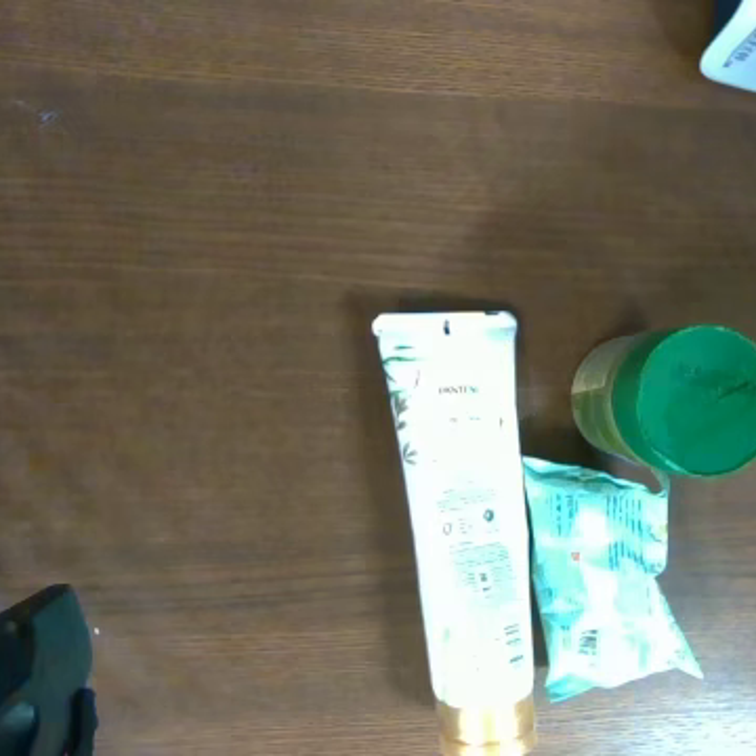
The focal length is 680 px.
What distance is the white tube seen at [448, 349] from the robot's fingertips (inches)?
The gap is 9.8 in.
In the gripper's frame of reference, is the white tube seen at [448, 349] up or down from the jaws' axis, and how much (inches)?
The gripper's vertical error to the white tube seen at [448, 349], expressed in its own frame, is 2.5 in down.
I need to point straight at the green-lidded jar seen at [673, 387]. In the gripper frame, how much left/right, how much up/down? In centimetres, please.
Move the gripper 10.1 cm to the right and 5.8 cm down.
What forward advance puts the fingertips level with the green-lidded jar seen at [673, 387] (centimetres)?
I'd say 18.7 cm.
